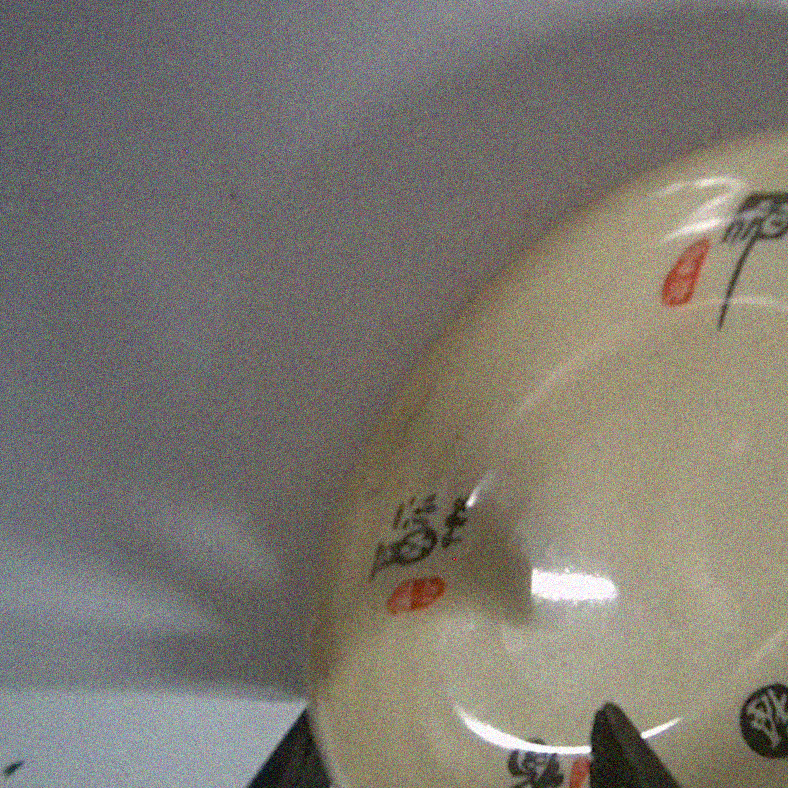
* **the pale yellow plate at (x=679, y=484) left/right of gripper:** right
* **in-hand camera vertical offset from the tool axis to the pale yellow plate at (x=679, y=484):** 4 centimetres up
